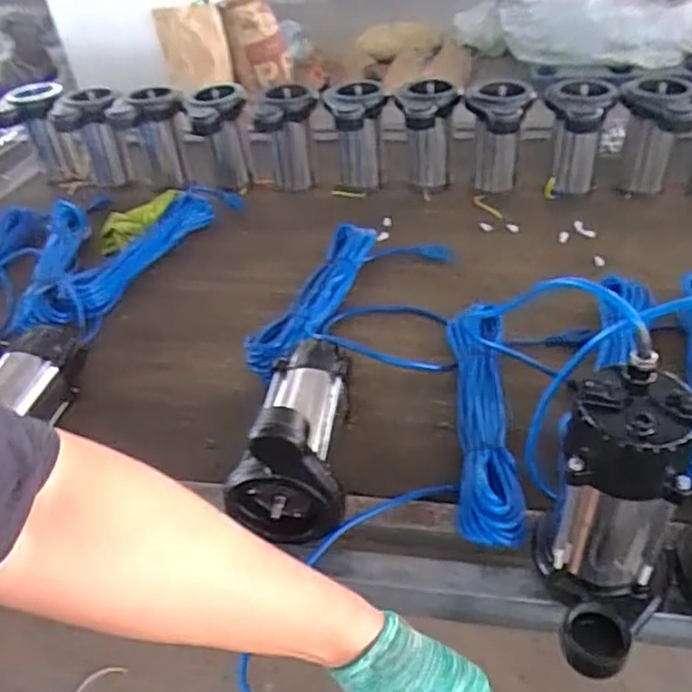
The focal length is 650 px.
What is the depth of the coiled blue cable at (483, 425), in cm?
74.4
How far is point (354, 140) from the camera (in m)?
1.224
